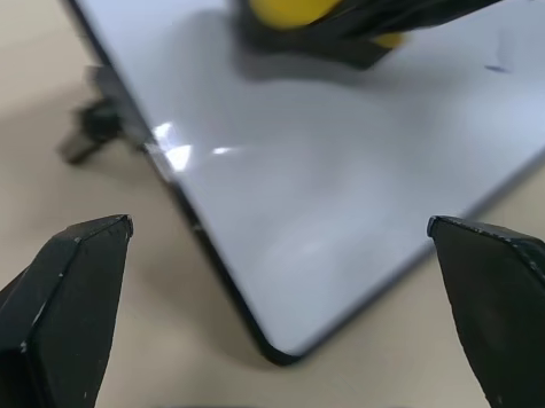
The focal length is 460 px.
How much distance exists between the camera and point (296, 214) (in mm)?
161

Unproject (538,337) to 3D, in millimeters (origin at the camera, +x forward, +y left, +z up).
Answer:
(71, -40, -20)

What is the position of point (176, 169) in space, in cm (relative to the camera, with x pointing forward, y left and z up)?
(14.6, 3.1, 1.1)

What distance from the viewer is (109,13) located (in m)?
0.145

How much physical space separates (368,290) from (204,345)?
0.064 metres

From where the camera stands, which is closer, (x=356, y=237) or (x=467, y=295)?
(x=467, y=295)

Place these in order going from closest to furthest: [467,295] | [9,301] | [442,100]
[9,301], [467,295], [442,100]

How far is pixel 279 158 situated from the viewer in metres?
0.161

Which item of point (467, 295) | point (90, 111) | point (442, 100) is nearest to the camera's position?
point (467, 295)

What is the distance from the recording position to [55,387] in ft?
0.205

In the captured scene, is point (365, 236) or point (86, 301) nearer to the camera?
point (86, 301)

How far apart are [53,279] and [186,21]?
116 millimetres

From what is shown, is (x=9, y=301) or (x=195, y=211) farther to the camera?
(x=195, y=211)

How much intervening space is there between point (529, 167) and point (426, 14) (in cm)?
10.6

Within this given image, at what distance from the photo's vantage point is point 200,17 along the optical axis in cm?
15.5

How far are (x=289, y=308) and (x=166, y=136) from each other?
7.0 cm

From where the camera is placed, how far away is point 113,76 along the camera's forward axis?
13.8cm

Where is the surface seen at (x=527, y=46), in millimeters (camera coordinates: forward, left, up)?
(227, -125, 78)

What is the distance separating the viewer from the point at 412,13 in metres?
0.149

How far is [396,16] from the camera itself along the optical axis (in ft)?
0.500

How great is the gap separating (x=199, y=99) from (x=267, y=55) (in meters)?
0.032

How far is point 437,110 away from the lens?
0.195m
